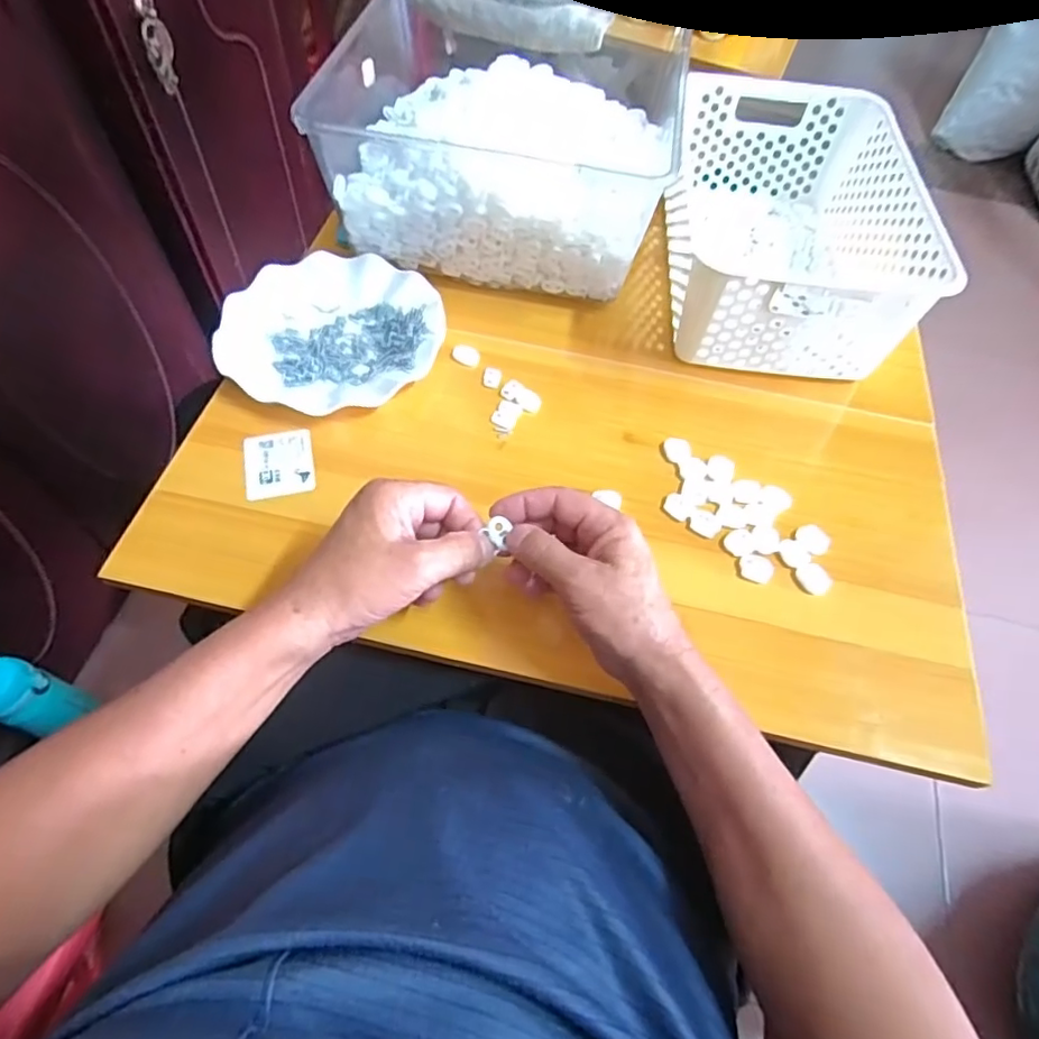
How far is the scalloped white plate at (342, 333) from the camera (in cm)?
54.2
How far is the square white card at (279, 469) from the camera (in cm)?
48.3
